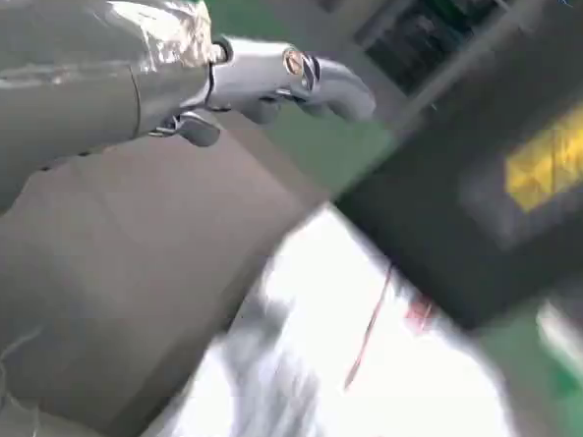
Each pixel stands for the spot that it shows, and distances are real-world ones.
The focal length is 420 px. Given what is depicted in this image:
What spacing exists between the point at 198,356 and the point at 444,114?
0.209 meters

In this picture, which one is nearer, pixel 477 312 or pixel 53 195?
pixel 53 195

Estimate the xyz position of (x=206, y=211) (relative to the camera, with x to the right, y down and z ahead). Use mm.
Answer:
(-54, -4, 267)

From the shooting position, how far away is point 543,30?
0.237 metres

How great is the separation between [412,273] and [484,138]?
11.4 centimetres

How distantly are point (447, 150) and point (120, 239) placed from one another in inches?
8.29

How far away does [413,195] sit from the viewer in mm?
304

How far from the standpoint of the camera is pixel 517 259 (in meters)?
0.297

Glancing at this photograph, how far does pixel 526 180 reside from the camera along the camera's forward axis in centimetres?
27.3

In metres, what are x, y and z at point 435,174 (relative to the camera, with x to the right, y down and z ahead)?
(0.098, -0.030, 0.292)

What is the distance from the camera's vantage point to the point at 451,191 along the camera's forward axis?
0.961 feet

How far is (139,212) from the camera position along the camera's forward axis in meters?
0.226

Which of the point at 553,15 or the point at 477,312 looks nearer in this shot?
the point at 553,15

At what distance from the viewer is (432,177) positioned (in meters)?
0.294

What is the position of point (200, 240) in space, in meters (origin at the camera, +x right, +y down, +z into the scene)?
(-0.054, 0.013, 0.247)

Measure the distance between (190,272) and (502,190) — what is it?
20.6cm

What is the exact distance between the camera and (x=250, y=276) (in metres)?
0.258

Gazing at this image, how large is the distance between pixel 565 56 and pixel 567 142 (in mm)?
50

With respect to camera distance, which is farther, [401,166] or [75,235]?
[401,166]

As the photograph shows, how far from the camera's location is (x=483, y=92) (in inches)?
10.27

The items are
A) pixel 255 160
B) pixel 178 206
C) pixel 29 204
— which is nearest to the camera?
pixel 29 204

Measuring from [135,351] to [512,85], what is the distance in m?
0.252

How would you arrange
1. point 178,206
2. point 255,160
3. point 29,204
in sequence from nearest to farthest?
point 29,204 → point 178,206 → point 255,160
